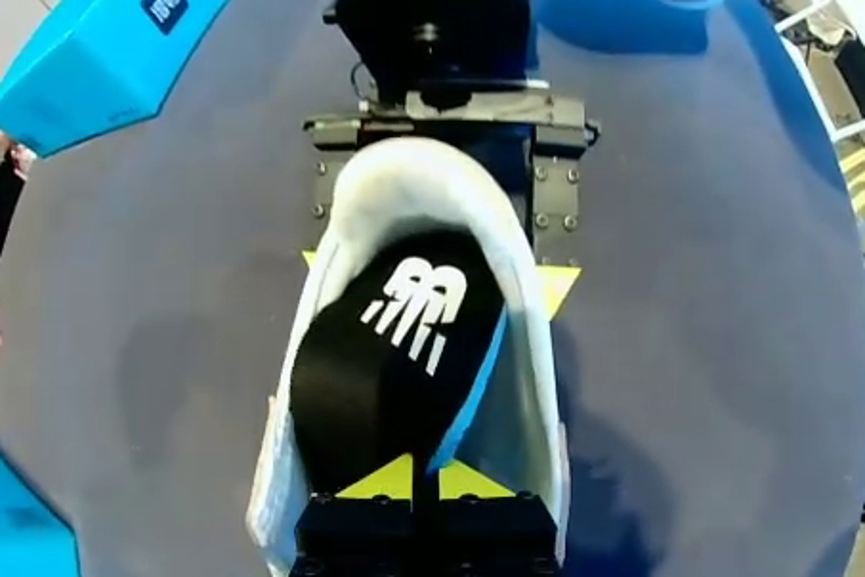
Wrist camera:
The black insole @ (390, 358) has a depth from the camera of 108 millimetres.
At its longest, the black insole @ (390, 358) measures roughly 79 millimetres.
For the black insole @ (390, 358), the width is 51 millimetres.
The depth of the white shoe @ (407, 186) is 102 millimetres.
